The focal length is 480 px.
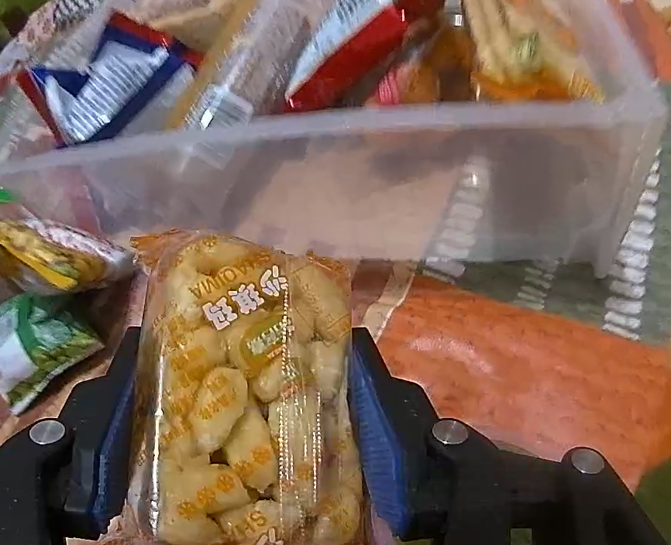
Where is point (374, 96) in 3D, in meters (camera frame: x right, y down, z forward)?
(0.017, -0.067, 0.176)

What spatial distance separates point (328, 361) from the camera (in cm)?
10.9

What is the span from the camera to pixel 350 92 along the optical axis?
185 millimetres

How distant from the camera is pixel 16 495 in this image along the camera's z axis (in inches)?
2.21

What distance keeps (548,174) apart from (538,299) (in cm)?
5.7

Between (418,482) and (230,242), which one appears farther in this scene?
(230,242)

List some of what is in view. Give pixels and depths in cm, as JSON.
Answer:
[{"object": "puffed-snack pack", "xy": [250, 394], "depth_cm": 9.9}]

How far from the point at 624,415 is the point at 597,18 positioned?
0.393 feet

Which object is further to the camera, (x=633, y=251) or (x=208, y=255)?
(x=633, y=251)

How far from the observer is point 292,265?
116 mm

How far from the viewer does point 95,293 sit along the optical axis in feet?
0.639

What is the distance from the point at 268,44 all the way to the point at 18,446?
0.611 feet

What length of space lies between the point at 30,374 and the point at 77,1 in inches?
39.79

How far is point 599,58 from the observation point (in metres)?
0.118

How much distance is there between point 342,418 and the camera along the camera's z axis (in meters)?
0.103

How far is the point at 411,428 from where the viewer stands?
87mm

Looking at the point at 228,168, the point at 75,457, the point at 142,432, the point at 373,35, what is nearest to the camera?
the point at 75,457

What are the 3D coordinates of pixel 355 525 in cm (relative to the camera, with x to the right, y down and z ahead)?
(0.6, 5.4, 9.3)
